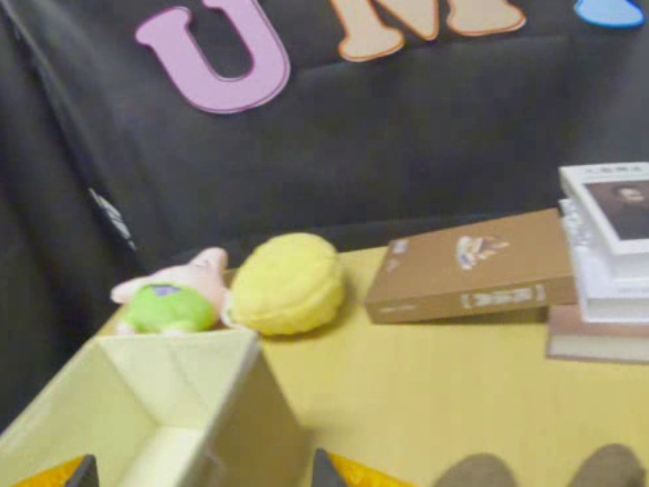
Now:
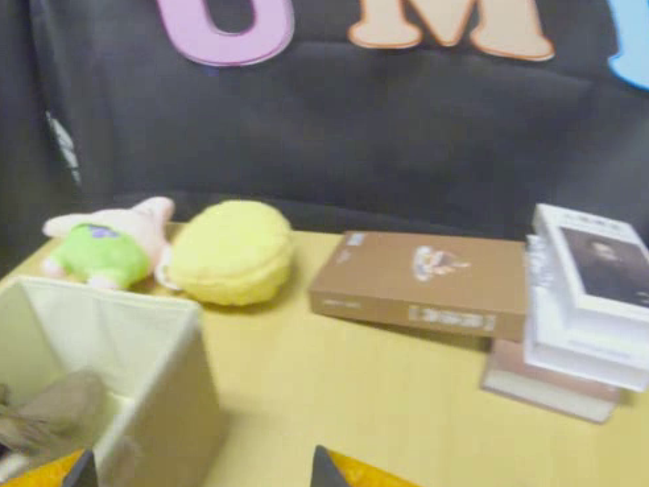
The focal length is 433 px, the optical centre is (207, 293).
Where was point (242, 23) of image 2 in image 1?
[242, 66]
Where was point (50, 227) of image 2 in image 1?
[117, 294]
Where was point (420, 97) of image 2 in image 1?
[421, 95]
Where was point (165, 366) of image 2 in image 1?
[232, 387]
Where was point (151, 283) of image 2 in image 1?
[219, 328]
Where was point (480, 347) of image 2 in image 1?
[539, 319]
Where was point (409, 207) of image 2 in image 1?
[447, 206]
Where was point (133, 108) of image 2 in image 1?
[167, 169]
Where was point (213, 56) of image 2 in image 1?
[226, 103]
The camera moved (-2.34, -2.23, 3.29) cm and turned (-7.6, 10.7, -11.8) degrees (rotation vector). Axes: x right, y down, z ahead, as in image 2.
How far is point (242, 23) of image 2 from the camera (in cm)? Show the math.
In image 1: (242, 66)
Lens distortion: too large to triangulate
Estimated depth ≈ 68.0 cm
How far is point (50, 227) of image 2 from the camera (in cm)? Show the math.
In image 1: (117, 294)
Lens distortion: too large to triangulate
Estimated depth ≈ 71.4 cm
